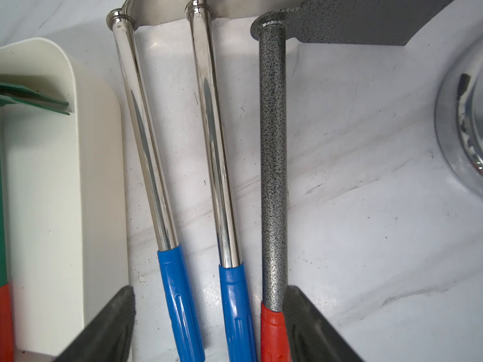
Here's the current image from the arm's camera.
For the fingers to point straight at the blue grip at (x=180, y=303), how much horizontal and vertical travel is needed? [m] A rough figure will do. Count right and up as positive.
-0.03, -0.12
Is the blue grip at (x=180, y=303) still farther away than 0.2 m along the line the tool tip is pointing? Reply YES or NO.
NO
